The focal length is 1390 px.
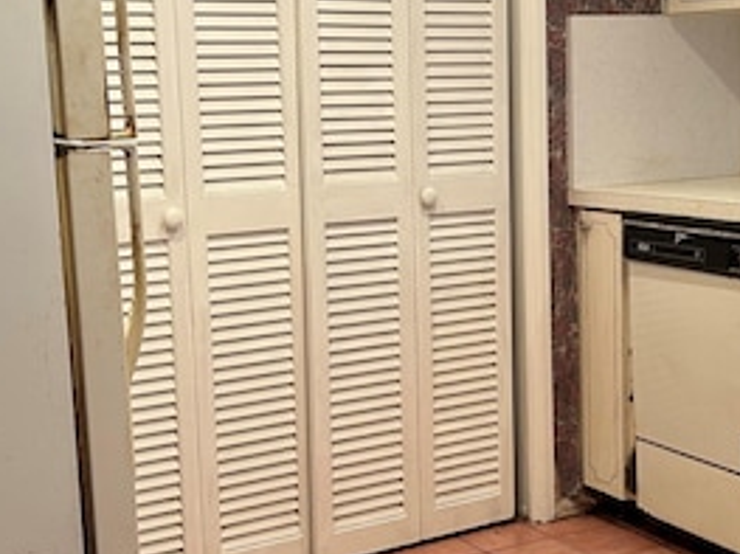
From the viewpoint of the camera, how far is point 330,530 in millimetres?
3538

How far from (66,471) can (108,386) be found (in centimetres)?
16

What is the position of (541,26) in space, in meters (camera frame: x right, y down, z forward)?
(0.45, -0.65, 3.61)

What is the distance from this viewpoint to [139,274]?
2.52 meters

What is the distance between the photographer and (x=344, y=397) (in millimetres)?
3503

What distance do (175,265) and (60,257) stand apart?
0.95m

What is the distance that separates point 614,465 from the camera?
146 inches

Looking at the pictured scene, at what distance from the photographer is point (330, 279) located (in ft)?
11.3

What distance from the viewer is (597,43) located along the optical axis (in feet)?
12.2

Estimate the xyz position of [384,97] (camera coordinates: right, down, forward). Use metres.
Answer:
(0.04, -0.45, 3.45)

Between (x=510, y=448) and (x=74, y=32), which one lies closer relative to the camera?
(x=74, y=32)

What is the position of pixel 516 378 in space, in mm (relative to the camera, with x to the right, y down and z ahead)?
(400, 276, 3793)

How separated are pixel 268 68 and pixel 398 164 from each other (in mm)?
423

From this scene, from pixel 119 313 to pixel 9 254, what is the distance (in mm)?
245

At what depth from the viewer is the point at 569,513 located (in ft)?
12.7

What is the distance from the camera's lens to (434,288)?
3607mm

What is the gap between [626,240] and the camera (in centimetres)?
356

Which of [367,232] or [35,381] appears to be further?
[367,232]

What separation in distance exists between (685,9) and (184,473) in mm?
1806

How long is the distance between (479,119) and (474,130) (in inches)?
1.3

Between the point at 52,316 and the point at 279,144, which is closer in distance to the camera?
the point at 52,316
